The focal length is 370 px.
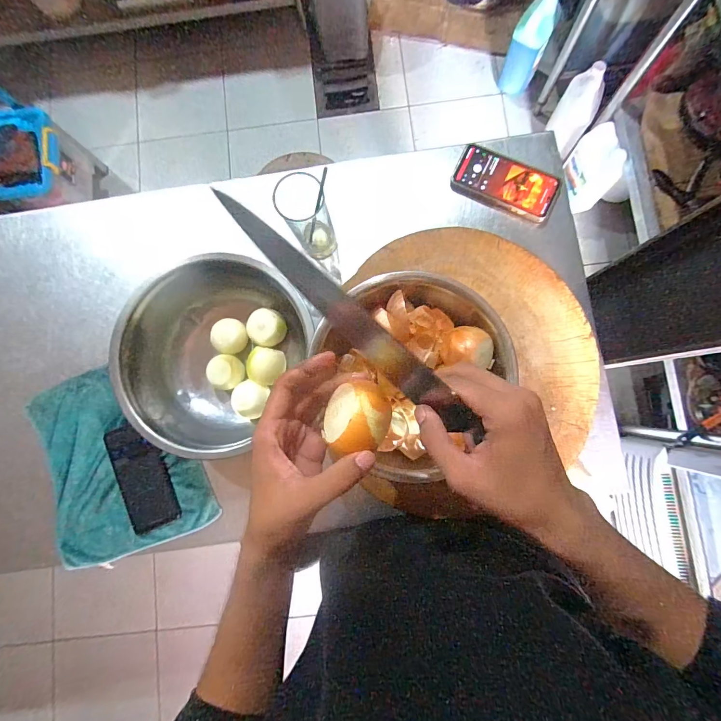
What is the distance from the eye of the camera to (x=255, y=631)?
32.1cm

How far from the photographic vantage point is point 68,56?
4.713 ft

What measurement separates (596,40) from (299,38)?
1.108m

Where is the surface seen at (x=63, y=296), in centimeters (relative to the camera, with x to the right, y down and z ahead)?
(-51.6, -11.3, 66.9)

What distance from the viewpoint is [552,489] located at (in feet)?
0.885

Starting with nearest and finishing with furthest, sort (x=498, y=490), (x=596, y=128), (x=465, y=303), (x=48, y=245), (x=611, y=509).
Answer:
(x=498, y=490) < (x=465, y=303) < (x=48, y=245) < (x=596, y=128) < (x=611, y=509)

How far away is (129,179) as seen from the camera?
1.574 metres

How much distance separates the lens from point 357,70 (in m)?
1.498

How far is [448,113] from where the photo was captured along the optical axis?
1.463 meters

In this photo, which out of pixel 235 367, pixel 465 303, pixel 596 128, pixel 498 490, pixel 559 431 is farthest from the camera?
pixel 596 128

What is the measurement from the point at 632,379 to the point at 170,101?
7.268 ft

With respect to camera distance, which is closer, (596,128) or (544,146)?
(544,146)

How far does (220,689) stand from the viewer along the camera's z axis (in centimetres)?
31.8

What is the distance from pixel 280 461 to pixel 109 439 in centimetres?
45.3

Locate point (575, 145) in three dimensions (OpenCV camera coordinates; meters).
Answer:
(0.732, -0.727, 1.216)

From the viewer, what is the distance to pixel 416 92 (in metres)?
1.480

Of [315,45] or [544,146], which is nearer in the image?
[544,146]

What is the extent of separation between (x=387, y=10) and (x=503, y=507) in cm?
192.5

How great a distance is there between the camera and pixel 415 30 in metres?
1.506

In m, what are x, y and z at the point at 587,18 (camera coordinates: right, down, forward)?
(0.661, -0.992, 1.037)

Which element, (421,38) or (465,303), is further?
(421,38)

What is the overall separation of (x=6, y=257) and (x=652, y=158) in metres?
1.541

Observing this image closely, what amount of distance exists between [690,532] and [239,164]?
205.4 centimetres
